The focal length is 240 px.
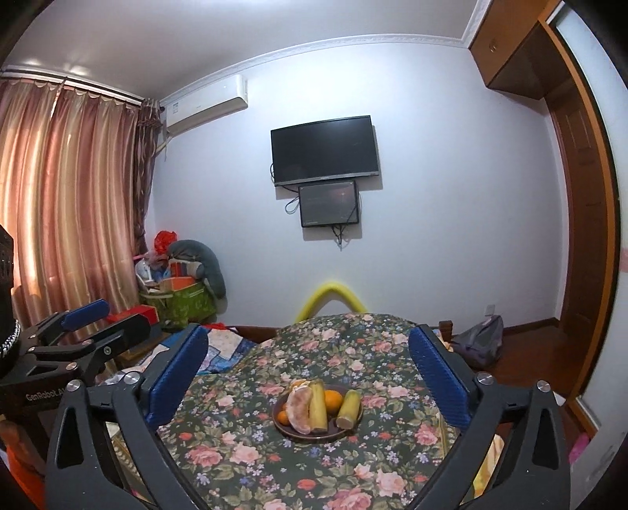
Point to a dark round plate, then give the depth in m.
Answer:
[290, 430], 0.397 m

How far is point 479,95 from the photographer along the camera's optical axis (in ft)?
3.960

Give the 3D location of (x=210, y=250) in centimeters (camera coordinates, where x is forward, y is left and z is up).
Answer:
(183.4, 76.0, 7.5)

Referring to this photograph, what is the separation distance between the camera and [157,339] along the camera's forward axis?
108.9cm

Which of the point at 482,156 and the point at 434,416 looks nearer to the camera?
the point at 434,416

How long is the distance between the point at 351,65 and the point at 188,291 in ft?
7.098

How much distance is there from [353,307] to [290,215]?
799mm

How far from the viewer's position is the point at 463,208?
1.418m

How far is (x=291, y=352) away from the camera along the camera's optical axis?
31.05 inches

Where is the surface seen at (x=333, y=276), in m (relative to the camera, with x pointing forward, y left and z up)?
(1.722, -0.193, -0.117)

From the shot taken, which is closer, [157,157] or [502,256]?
[502,256]

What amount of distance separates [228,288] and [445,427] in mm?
1845

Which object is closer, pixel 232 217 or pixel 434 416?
pixel 434 416

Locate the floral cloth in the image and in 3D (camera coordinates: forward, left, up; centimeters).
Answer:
(243,463), at (30.5, 11.1, -35.8)

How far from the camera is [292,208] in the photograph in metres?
1.722

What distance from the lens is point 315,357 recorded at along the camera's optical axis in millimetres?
712

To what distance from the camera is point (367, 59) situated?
1.386 meters

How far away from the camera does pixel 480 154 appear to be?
131.1cm

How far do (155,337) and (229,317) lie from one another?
36.01 inches
